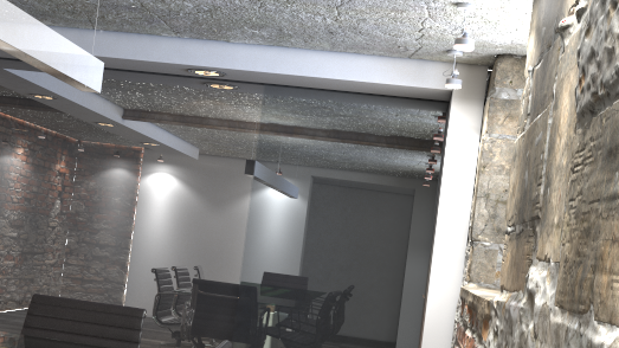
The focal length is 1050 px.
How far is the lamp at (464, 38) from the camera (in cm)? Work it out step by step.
Endpoints: (461, 0), (463, 54)
Actual size: about 20.8 cm
Apparent size = sqrt((463 - 461)^2 + (54 - 0)^2) = 54 px
Depth = focal length * actual size / apparent size = 1050 * 20.8 / 54 = 404.4 cm
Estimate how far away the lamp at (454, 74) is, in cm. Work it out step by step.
Endpoints: (458, 51), (451, 90)
Actual size: about 18.5 cm
Apparent size = sqrt((458 - 451)^2 + (90 - 51)^2) = 40 px
Depth = focal length * actual size / apparent size = 1050 * 18.5 / 40 = 485.6 cm
